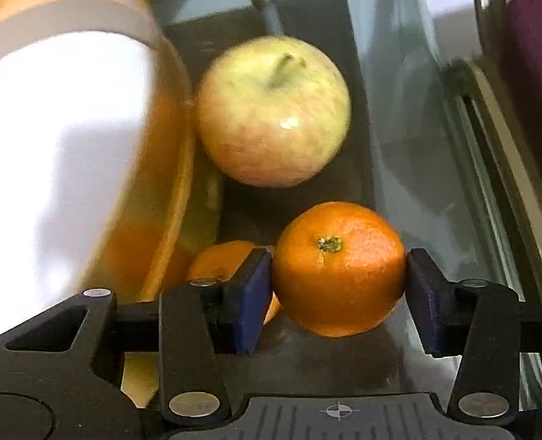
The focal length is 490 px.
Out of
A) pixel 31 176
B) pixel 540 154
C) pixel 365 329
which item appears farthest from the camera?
pixel 31 176

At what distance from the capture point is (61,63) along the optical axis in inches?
14.14

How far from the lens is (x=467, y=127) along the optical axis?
308 mm

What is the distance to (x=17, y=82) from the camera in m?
0.37

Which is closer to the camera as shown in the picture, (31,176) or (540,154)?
(540,154)

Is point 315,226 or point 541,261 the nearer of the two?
point 315,226

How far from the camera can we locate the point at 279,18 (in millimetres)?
409

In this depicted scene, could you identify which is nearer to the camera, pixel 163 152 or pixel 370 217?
pixel 370 217

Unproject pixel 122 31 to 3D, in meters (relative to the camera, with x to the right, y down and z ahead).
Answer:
(-0.117, -0.139, 0.344)

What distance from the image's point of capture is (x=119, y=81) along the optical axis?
32.6 centimetres

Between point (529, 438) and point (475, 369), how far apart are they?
0.65 inches

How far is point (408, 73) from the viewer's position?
1.108 feet

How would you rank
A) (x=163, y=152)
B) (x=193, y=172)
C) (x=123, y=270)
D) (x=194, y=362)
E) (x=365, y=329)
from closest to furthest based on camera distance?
1. (x=194, y=362)
2. (x=365, y=329)
3. (x=123, y=270)
4. (x=163, y=152)
5. (x=193, y=172)

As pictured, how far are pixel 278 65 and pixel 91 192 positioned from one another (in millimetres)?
140

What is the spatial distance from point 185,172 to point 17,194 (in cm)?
15.4

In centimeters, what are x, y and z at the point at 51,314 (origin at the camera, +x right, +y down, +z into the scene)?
(-4.3, 1.9, 8.7)

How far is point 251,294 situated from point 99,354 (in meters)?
0.05

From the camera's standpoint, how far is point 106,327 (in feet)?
0.28

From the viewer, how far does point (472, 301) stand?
9.7 cm

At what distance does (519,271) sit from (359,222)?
180 mm

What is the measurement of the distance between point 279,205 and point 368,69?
14.6 cm

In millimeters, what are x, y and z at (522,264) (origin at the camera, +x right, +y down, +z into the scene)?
(146, 30, 261)

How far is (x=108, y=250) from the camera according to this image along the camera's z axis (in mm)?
185
